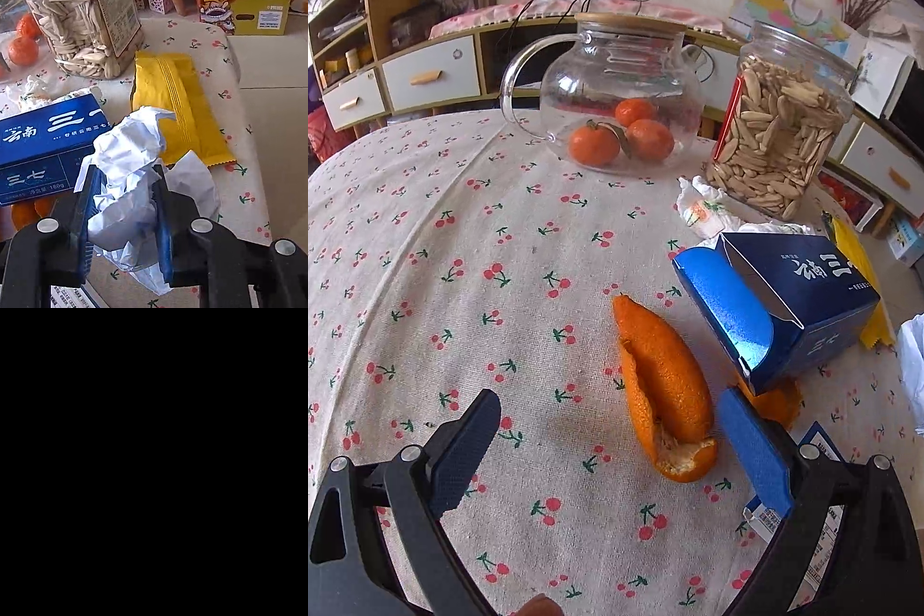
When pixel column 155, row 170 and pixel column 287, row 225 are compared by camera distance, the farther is pixel column 287, row 225.
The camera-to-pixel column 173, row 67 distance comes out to 25 cm.
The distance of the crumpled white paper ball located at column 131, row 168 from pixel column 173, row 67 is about 17 cm.
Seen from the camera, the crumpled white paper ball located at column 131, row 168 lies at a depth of 10 cm.
